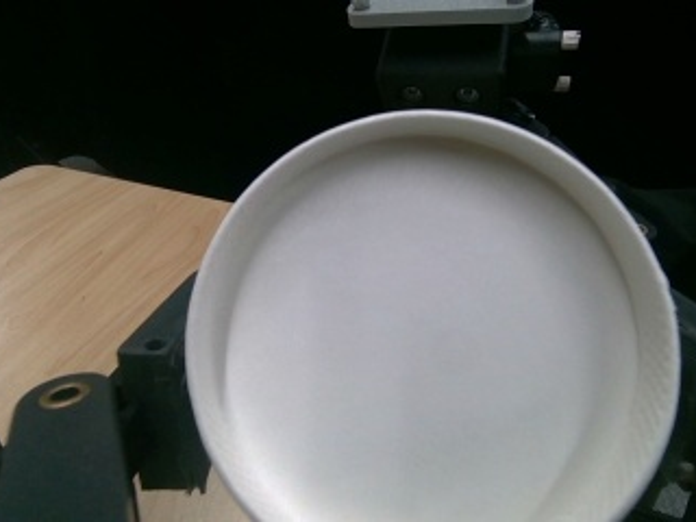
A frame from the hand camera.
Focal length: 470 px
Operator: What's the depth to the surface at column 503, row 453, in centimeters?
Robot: 7.5
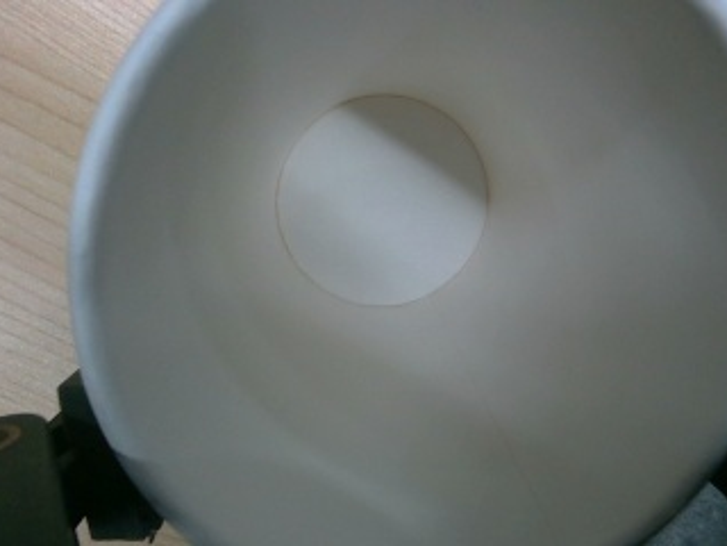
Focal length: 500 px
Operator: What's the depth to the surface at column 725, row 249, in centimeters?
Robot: 6.9
